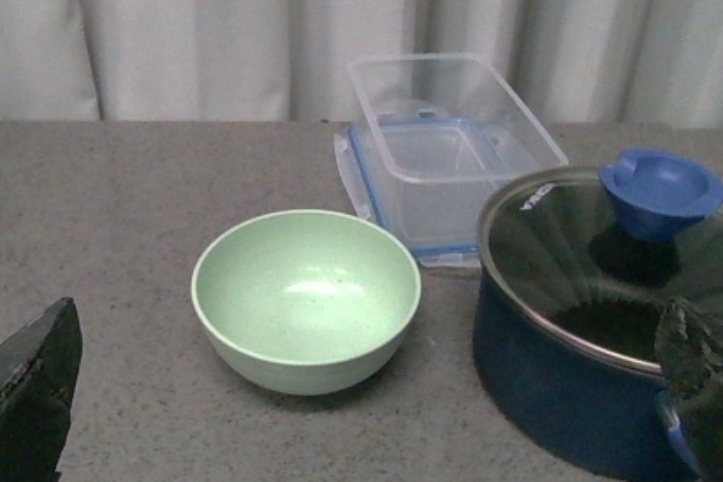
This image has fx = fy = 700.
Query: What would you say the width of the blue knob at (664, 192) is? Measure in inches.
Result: 1.8
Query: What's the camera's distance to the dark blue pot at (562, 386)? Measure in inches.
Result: 13.3
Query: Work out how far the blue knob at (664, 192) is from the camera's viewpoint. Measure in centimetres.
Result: 32.5
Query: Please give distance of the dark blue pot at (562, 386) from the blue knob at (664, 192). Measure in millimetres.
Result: 104
